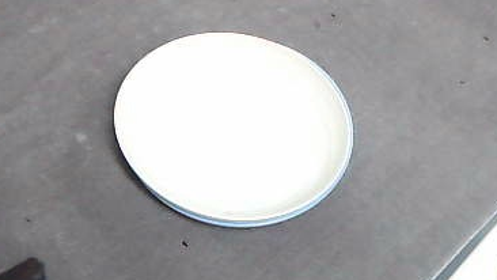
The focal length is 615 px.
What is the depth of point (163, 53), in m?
0.59
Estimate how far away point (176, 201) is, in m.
0.50
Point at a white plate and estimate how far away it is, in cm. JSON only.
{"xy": [232, 128], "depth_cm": 55.8}
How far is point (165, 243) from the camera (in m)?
0.49
